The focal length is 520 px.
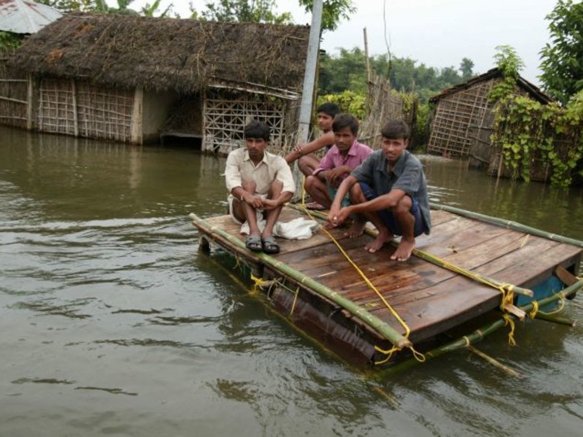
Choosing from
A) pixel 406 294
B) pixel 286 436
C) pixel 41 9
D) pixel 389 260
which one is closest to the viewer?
pixel 286 436

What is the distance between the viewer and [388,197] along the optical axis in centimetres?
393

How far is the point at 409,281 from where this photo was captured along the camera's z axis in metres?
3.75

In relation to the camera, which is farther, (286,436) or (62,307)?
(62,307)

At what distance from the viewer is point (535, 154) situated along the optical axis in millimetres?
11571

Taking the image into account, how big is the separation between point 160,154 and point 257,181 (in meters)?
8.49

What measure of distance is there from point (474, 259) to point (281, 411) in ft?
6.84

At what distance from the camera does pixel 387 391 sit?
3094 millimetres

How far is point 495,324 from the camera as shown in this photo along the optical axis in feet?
11.7

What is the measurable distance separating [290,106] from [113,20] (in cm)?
569

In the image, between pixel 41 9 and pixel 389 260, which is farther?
pixel 41 9

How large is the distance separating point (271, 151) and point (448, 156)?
8373 millimetres

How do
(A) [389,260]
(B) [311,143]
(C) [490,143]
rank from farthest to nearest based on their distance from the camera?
(C) [490,143] > (B) [311,143] > (A) [389,260]

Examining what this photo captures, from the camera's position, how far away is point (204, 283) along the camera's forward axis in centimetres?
470

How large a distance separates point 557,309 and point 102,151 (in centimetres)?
1047

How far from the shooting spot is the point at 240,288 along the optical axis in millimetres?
4639

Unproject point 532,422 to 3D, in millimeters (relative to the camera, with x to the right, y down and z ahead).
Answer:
(1355, 1146, 2871)

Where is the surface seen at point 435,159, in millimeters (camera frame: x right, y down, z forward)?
(4425, -1819, 15829)

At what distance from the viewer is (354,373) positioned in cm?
325

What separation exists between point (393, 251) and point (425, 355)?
49.6 inches

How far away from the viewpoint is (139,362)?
3.33 m

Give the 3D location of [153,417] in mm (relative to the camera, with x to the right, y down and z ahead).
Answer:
(-729, 1056, 2796)

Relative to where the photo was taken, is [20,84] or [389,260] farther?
[20,84]
